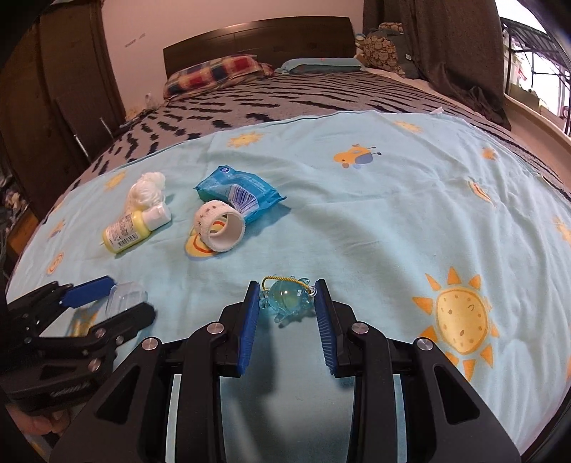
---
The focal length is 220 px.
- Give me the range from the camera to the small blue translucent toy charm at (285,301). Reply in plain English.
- 11.4 centimetres or so.
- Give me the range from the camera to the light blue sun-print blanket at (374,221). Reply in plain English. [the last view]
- Roughly 15.2 centimetres from the viewpoint.
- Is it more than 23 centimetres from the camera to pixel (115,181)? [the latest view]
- Yep
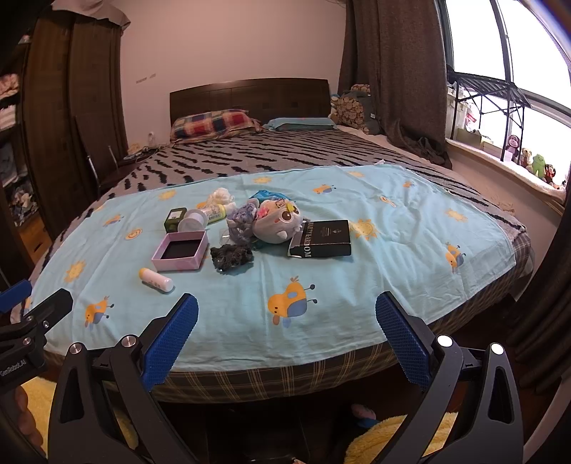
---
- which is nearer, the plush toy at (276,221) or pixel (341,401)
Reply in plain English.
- The plush toy at (276,221) is nearer.
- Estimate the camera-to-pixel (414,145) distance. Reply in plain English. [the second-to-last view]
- I'd estimate 24.8 centimetres.
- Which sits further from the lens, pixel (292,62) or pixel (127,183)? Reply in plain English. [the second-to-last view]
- Pixel (292,62) is further.
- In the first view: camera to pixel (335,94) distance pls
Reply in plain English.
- It's roughly 54.3 centimetres from the lens.
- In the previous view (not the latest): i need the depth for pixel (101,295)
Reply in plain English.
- Roughly 14.3 centimetres from the viewpoint.
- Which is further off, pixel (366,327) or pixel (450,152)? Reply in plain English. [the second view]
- Pixel (450,152) is further.
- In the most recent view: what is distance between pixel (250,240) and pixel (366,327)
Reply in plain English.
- 21.4 centimetres
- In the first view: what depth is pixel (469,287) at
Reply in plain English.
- Its depth is about 9.5 centimetres.
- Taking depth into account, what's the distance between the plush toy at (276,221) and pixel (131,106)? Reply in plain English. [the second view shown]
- Estimated: 224.1 centimetres.
